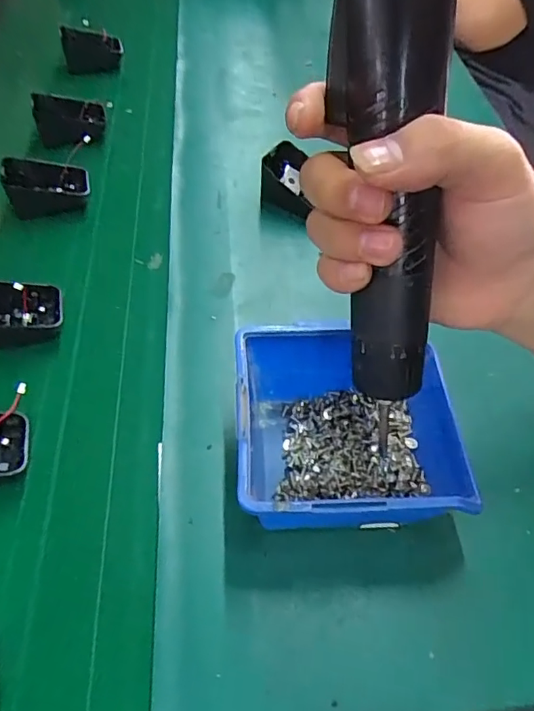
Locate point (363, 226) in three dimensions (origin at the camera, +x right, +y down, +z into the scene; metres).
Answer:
(0.037, -0.050, 0.206)

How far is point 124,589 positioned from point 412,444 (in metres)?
0.191

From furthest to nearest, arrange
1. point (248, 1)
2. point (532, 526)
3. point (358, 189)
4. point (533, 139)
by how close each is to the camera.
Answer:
point (533, 139)
point (248, 1)
point (532, 526)
point (358, 189)

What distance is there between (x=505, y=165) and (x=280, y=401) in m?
0.202

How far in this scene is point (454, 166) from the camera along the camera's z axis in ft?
0.587

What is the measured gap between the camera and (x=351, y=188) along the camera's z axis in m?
0.199

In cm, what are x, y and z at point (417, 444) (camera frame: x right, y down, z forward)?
(8.8, 5.2, 31.3)

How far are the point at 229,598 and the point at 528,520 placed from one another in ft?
0.571

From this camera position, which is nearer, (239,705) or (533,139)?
(239,705)

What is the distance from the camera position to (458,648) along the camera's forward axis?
0.267m

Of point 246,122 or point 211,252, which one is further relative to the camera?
point 246,122

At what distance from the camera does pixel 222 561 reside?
0.929 ft

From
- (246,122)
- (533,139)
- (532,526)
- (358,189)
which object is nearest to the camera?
(358,189)

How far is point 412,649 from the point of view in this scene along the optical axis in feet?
0.873

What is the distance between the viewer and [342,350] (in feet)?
1.061

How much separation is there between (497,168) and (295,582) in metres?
0.218

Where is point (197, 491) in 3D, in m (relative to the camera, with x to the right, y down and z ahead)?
(-0.040, 0.079, 0.311)

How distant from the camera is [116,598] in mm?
315

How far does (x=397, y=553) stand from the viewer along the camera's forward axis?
0.292 m

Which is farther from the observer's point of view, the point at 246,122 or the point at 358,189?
the point at 246,122

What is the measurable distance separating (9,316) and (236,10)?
0.568 metres

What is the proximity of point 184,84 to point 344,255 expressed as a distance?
477mm

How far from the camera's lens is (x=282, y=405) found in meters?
0.346
